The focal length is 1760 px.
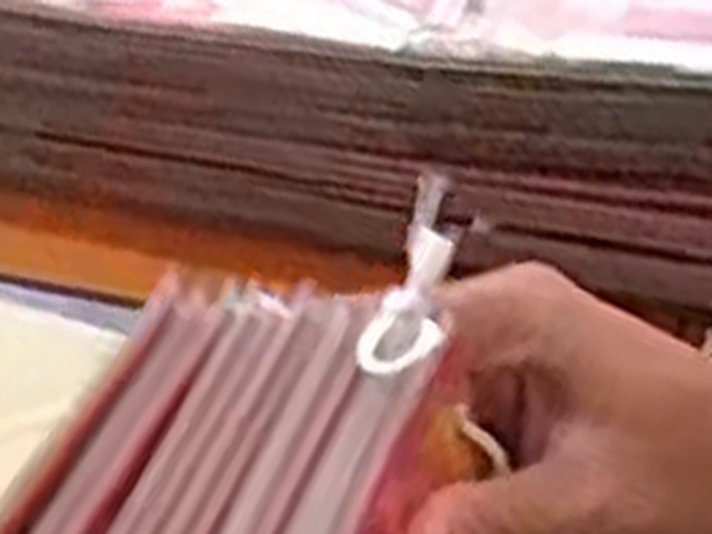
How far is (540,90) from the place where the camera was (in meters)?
0.51

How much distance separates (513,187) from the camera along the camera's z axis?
1.770 feet

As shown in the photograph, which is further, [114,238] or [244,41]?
[114,238]

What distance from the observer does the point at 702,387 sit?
40.4 centimetres

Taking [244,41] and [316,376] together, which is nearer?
[316,376]

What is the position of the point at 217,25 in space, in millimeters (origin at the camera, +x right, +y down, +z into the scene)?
(-42, -74, 534)

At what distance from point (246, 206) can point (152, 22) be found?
2.97 inches

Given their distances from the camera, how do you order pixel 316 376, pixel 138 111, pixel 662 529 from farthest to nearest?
pixel 138 111 > pixel 662 529 > pixel 316 376

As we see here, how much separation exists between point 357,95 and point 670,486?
183 mm

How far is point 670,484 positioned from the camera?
0.40 metres

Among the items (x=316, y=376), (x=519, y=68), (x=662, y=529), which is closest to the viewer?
(x=316, y=376)

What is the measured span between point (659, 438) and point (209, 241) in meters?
0.24

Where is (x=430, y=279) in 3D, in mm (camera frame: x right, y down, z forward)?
(16, 3, 395)

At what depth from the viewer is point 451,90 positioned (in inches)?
20.50

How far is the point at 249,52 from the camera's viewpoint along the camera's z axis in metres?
0.54

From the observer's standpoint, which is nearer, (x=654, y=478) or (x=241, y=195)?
(x=654, y=478)

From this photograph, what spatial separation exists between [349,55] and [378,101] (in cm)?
1.8

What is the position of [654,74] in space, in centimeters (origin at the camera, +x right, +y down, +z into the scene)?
(8.1, -5.3, 49.0)

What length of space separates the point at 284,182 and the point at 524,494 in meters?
0.21

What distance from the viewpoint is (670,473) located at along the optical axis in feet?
1.31

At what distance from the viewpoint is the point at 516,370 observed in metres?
0.39

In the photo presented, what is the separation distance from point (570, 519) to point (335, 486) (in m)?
0.07

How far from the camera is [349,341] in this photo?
1.212 ft
